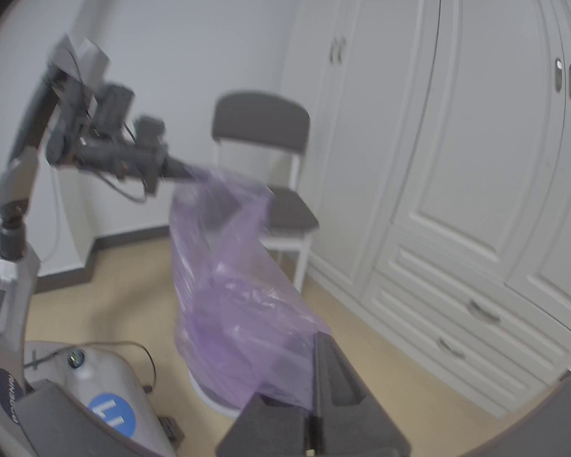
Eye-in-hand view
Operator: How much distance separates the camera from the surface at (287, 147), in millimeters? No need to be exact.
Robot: Close to 744 mm.
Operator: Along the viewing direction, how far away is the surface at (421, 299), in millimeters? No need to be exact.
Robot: Roughly 500 mm from the viewpoint.
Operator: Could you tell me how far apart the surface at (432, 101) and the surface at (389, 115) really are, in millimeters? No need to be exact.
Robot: Roughly 149 mm.
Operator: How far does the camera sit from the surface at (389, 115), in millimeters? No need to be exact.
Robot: It's roughly 502 mm from the lens.
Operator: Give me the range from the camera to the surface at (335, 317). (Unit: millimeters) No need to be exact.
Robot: That's 728 mm.
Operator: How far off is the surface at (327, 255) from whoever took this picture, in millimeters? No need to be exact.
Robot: 848 mm from the camera.
